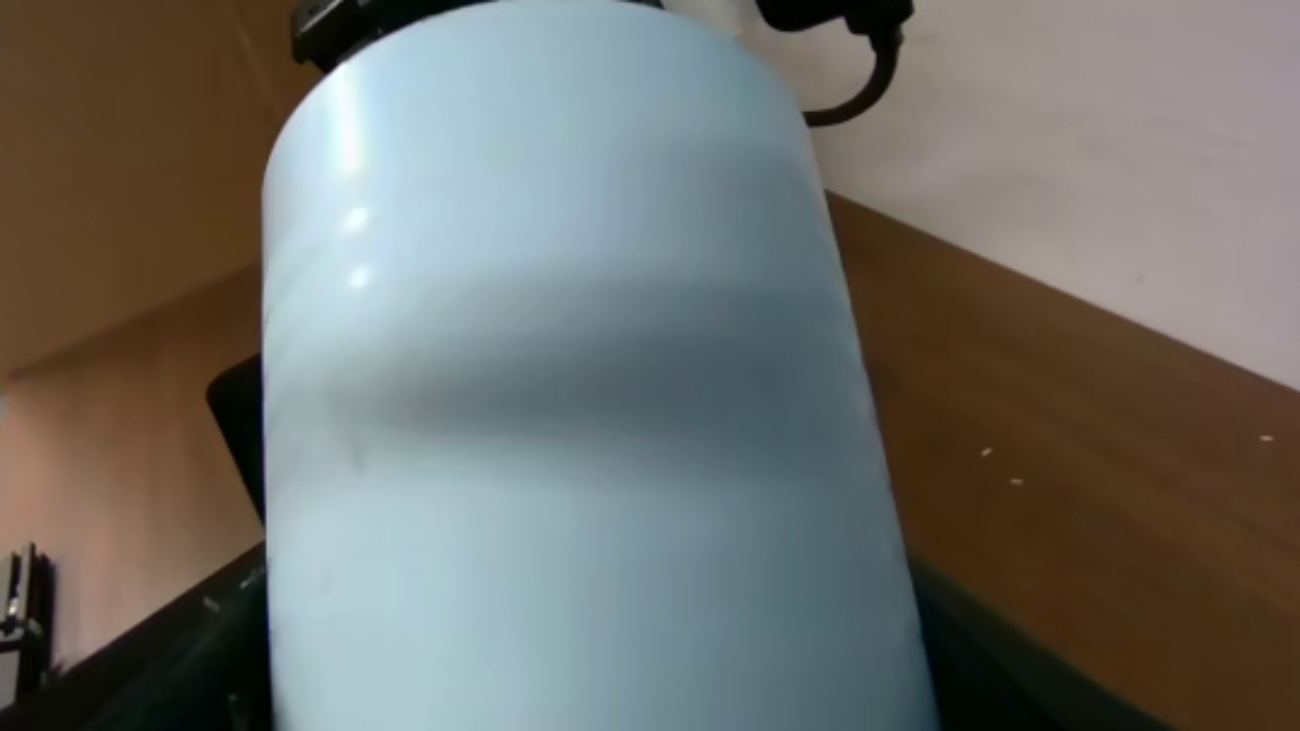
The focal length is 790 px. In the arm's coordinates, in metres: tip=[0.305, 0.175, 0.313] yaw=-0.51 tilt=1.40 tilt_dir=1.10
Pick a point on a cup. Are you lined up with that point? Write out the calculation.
Cup: pixel (577, 393)
Going straight down, the gripper lands at: (567, 582)
Gap right in the picture ≈ 0.009 m
Gap up in the picture ≈ -0.006 m (measured parallel to the ground, though from here the point appears above the landing spot)
Picture right, in the arm's axes = (cos(yaw), sin(yaw)) = (cos(-0.51), sin(-0.51)) = (0.873, -0.488)
Picture up, in the arm's axes = (-sin(yaw), cos(yaw)) = (0.488, 0.873)
Move = gap right × picture right + gap up × picture up = 0.009 × (0.873, -0.488) + (-0.006) × (0.488, 0.873) = (0.005, -0.010) m
Target = tip + move = (0.305, 0.175) + (0.005, -0.010) = (0.310, 0.165) m
Length of the move = √(0.005² + (-0.010)²) = 0.011 m
Lined up (within 0.02 m)? 0.011 < 0.02, so yes
